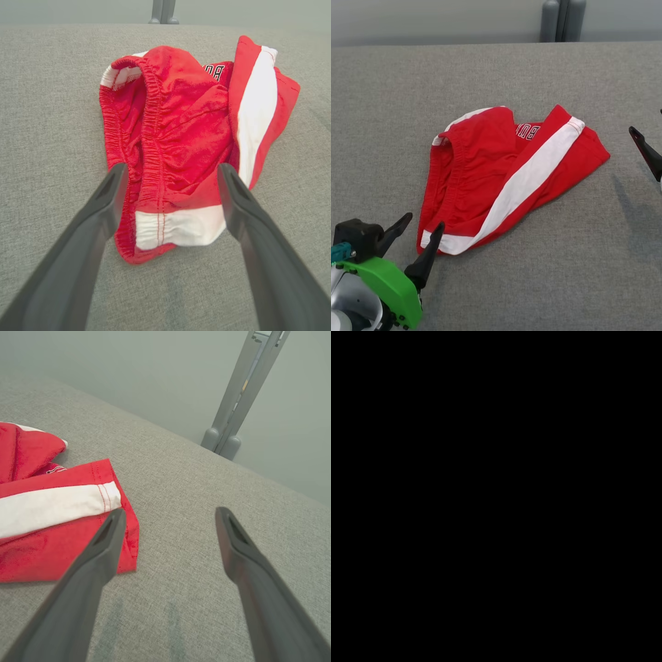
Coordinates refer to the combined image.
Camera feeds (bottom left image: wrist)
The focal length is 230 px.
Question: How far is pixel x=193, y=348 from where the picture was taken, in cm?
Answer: 51.5 centimeters

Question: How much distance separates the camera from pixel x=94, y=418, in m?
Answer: 0.358 meters

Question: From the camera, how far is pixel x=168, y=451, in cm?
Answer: 34.1 centimeters

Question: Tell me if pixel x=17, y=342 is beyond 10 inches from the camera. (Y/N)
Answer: Y

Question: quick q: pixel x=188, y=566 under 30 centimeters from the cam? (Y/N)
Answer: Y

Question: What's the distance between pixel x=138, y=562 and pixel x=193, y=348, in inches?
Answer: 20.1 inches

